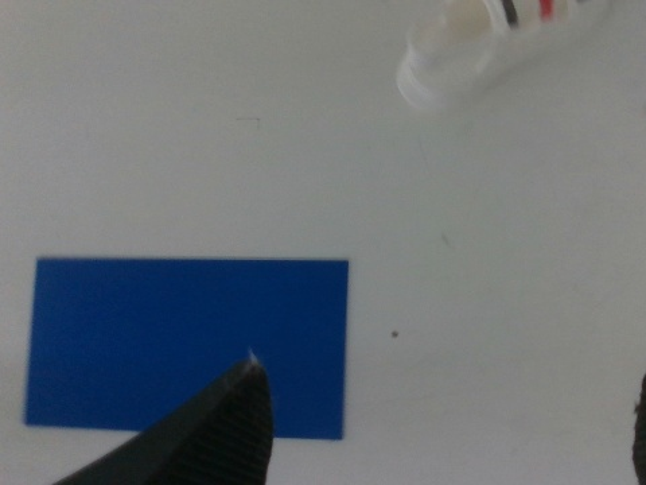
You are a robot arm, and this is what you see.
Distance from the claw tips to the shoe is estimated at 29cm.
